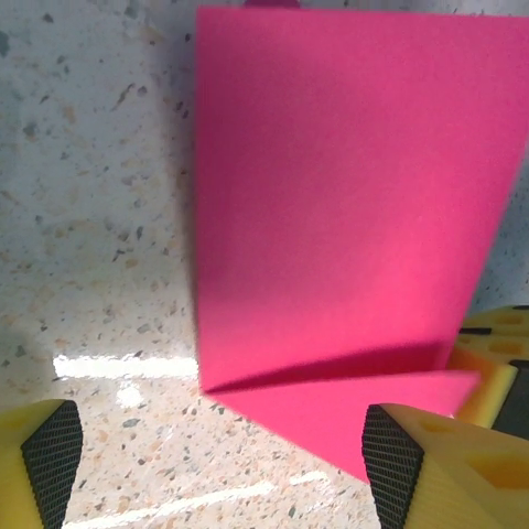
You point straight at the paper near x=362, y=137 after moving 3.4 centimeters right and 5.3 centimeters up.
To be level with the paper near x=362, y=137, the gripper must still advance 4.2 centimeters.
